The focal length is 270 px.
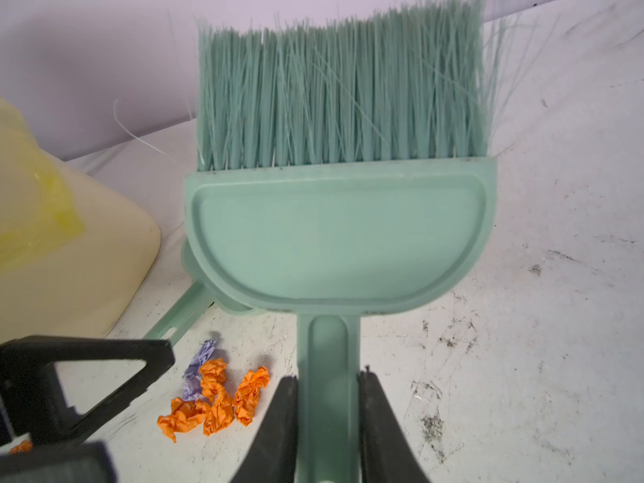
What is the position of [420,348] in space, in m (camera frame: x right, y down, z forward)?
(0.081, 0.082, 0.223)

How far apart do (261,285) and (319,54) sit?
3.43 inches

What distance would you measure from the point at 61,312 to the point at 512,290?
0.456 metres

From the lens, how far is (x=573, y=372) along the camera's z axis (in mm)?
187

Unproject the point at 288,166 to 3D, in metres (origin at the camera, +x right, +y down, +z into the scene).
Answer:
(-0.013, -0.028, 0.106)

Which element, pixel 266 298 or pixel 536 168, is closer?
pixel 266 298

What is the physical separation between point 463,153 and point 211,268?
0.335 feet

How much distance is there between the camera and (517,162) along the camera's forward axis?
243 millimetres

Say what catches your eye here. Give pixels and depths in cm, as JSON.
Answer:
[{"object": "green brush", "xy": [337, 234], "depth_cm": 9.9}]

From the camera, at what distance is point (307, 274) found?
0.100m

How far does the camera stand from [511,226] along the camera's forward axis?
0.751ft

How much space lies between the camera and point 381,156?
0.100m

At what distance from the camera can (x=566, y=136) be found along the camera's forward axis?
0.236 meters

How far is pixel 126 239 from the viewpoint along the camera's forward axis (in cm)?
34.5

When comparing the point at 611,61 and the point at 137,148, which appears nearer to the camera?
the point at 611,61

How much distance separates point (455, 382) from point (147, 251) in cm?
38.7

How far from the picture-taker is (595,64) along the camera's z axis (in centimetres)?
24.6

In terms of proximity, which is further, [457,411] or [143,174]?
[143,174]
